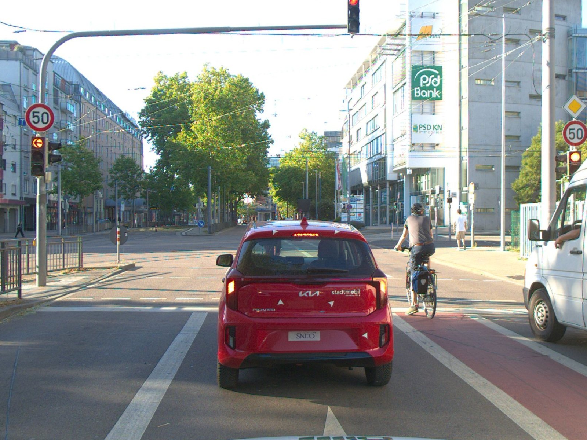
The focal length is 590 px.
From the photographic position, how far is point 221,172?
65076 mm

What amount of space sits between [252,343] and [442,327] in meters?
4.32

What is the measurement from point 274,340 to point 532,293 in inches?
187

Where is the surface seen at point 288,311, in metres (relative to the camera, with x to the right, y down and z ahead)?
(-0.04, 0.75, 5.10)

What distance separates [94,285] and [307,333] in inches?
381

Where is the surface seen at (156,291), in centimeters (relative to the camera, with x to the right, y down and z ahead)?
(-285, 142, 1246)

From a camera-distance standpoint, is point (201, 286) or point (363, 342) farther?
point (201, 286)

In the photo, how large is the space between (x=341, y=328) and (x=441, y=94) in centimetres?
6525

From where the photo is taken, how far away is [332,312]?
511 cm

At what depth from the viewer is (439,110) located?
66.6 meters

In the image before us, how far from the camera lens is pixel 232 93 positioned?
78777 millimetres

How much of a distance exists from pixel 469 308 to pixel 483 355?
377 cm

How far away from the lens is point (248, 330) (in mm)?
5044

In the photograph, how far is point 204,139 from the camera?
6310 centimetres

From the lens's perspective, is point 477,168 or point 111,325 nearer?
point 111,325

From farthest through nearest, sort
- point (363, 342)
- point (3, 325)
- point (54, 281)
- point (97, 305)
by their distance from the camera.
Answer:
point (54, 281) → point (97, 305) → point (3, 325) → point (363, 342)

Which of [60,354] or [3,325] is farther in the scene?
[3,325]

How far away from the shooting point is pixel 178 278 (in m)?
15.0

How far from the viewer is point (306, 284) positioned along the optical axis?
5.15m

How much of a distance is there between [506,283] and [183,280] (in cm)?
813

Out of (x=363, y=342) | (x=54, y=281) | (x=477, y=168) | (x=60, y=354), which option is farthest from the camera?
(x=477, y=168)

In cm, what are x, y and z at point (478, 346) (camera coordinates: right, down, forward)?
(227, 148, 721)

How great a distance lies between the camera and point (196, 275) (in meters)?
15.9
